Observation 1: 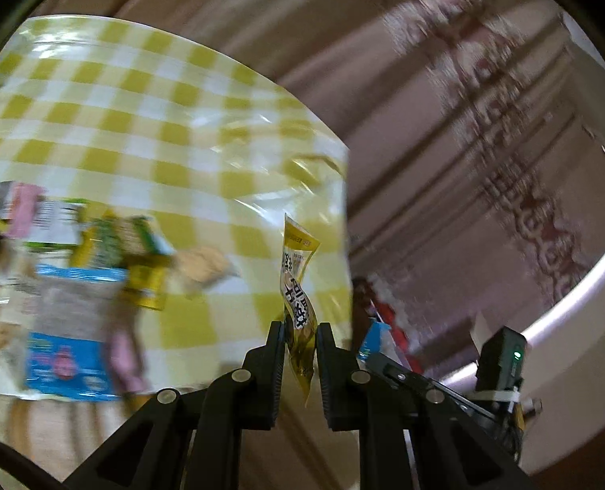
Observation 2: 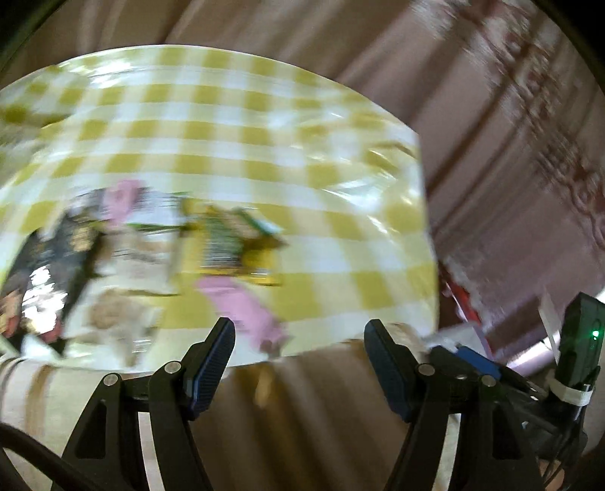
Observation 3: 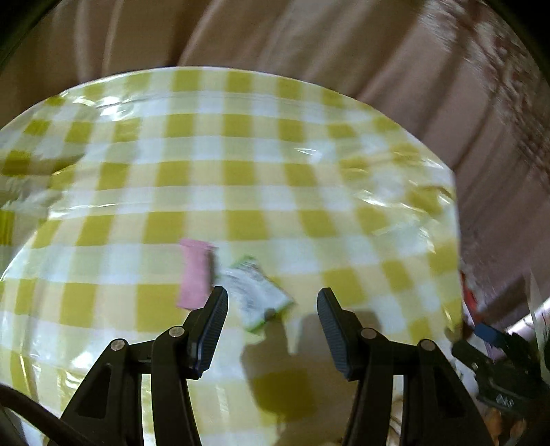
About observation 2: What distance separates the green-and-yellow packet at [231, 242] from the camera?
22.8 centimetres
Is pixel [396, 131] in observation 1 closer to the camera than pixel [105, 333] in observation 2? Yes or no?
no
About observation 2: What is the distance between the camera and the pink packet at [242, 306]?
20.3 centimetres
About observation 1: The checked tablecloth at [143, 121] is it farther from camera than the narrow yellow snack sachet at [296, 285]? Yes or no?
yes
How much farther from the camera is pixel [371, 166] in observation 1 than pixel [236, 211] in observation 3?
47.4 centimetres
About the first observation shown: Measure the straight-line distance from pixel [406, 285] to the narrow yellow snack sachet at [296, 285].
154.2 centimetres
